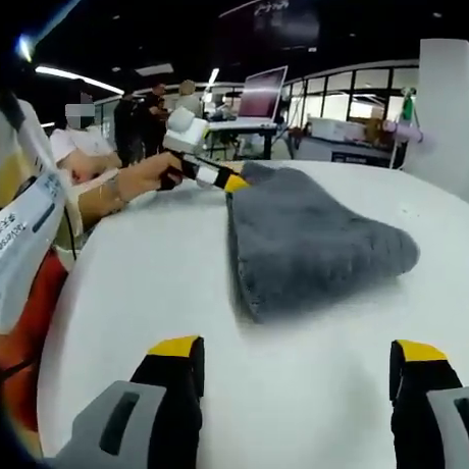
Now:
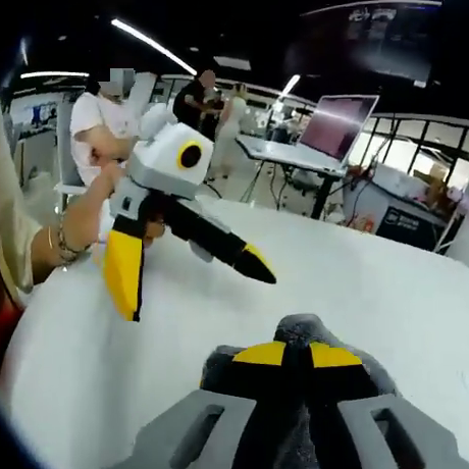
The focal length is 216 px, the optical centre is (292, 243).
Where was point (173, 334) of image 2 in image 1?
[201, 207]
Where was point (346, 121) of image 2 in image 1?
[271, 91]
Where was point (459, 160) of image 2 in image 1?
[391, 98]
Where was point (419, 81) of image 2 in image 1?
[312, 47]
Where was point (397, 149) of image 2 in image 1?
[331, 103]
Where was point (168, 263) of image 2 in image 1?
[183, 190]
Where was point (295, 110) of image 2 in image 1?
[225, 96]
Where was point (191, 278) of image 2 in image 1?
[199, 191]
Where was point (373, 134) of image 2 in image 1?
[305, 95]
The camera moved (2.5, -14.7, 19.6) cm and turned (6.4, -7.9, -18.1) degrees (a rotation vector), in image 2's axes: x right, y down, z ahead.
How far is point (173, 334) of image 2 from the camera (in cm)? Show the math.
In image 1: (201, 207)
Lens distortion: too large to triangulate
Depth ≈ 16.8 cm
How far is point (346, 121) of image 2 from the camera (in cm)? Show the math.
In image 1: (271, 91)
Lens distortion: too large to triangulate
Depth ≈ 54.9 cm
